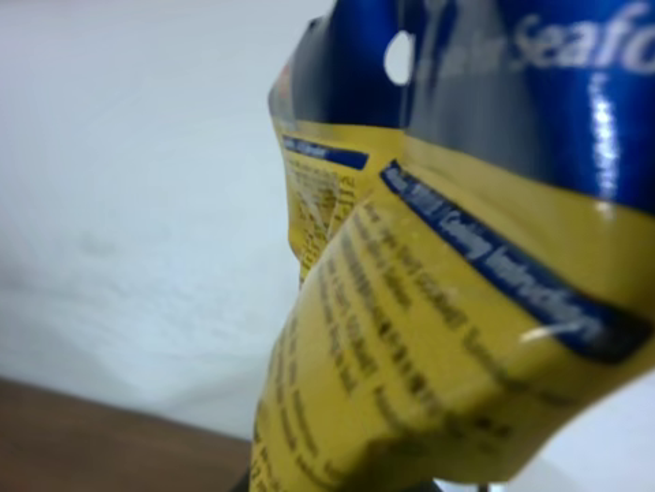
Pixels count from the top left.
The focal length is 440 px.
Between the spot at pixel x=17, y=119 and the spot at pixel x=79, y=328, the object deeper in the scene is the spot at pixel x=79, y=328.
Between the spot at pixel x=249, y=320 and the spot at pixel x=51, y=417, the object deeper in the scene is the spot at pixel x=51, y=417.
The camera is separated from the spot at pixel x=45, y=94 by 34.2 cm.
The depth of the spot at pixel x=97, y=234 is 37.6 cm.
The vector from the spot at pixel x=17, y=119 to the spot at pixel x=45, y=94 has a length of 4.2 cm.
